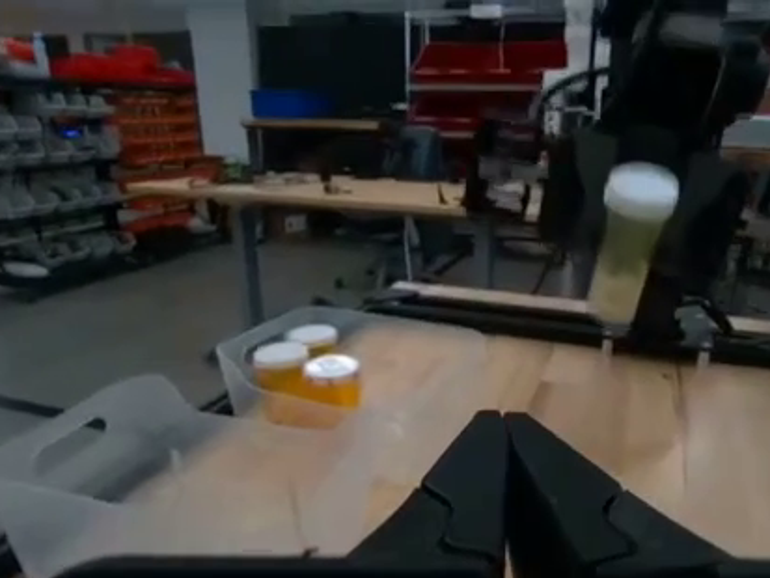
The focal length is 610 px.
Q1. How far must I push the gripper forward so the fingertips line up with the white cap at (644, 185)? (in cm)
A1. 14.3 cm

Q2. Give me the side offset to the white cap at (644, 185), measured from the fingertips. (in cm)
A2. 6.2 cm to the right

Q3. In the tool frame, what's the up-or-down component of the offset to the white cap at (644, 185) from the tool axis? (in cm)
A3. 3.2 cm up

